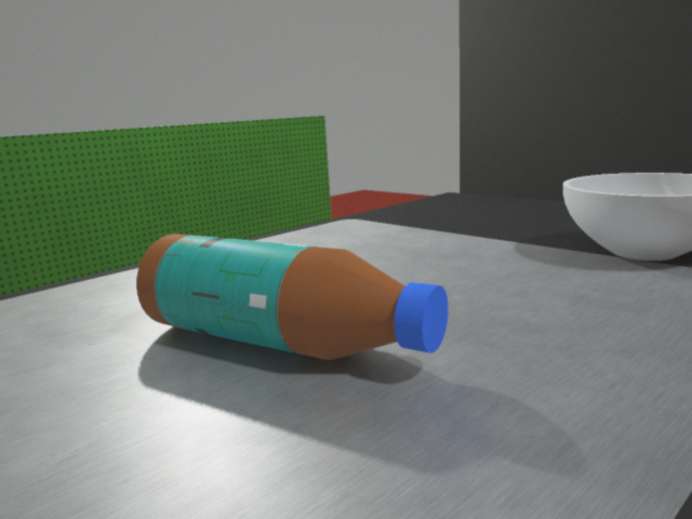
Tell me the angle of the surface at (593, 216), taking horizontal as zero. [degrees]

67 deg.

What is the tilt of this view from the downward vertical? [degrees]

75 deg.

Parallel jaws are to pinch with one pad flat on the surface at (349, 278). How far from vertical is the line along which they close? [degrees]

38 deg.

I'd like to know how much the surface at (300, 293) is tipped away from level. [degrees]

62 deg.

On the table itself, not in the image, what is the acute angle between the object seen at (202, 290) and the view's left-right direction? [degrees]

31 deg.

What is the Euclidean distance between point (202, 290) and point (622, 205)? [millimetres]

276 mm.

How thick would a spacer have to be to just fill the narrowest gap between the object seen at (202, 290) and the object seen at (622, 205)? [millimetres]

186 mm.

